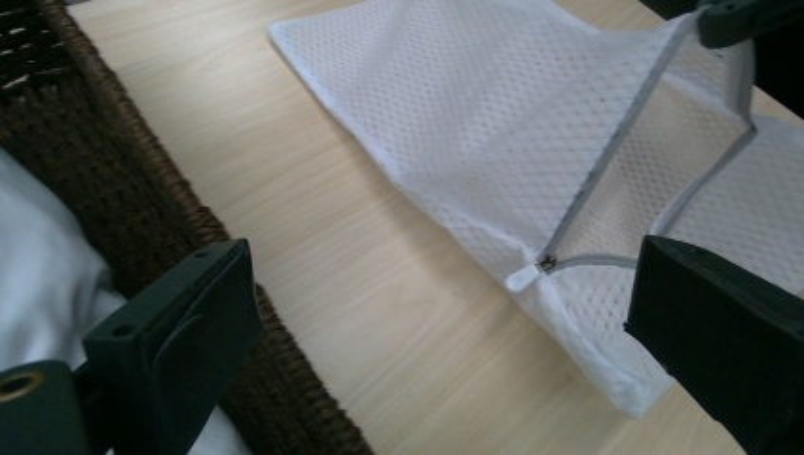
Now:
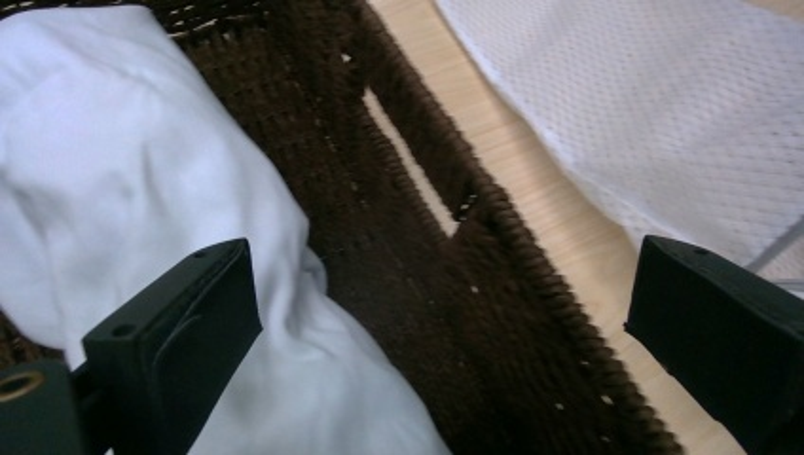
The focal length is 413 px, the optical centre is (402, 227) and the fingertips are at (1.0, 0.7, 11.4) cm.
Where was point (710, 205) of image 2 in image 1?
[508, 198]
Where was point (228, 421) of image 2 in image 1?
out of view
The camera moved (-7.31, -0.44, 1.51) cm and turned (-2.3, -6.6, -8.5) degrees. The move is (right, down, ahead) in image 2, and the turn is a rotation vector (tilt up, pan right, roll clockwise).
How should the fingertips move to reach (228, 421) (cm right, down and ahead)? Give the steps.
In image 1: out of view, so can't triangulate
Depth by eye ≈ 12.4 cm
Right of the camera = (x - centre x) · depth / focal length = (228 - 402) · 12.4 / 413 = -5.2 cm
Down from the camera = (y - centre y) · depth / focal length = (421 - 227) · 12.4 / 413 = 5.8 cm
Offset = (right, down, depth) - fingertips = (-5.2, 5.8, 12.4) - (1.0, 0.7, 11.4) = (-6.2, 5.1, 1.0) cm
Would the fingertips close on that exact spot? no
